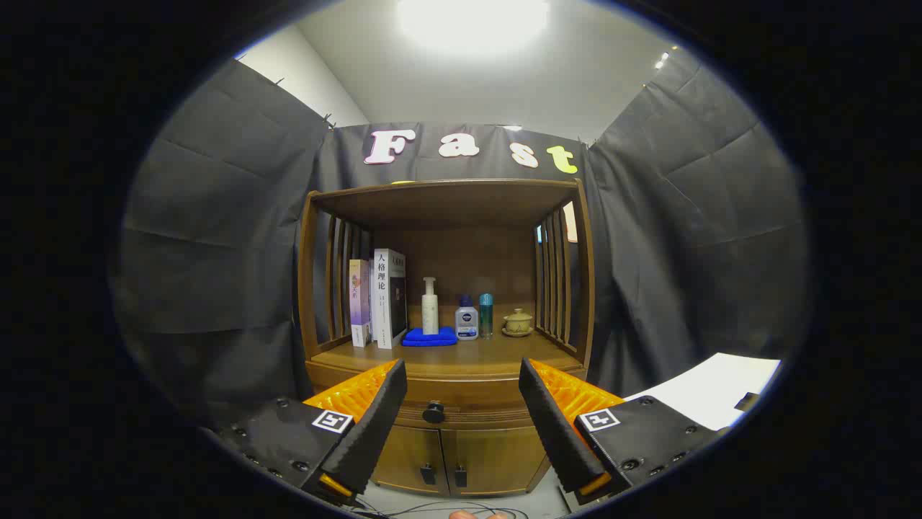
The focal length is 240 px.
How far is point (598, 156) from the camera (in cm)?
133.7
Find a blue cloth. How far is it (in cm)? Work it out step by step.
Pixel: (414, 339)
Endpoints: (404, 338), (455, 335)
Span in pixels = √((455 − 404)² + (338 − 335)²) = 51 px
Actual span ≈ 12.6 cm
Depth = focal length × actual span ÷ span in pixels = 240 × 12.6 ÷ 51 = 59.3 cm
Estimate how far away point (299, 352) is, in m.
0.778
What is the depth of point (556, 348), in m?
0.488
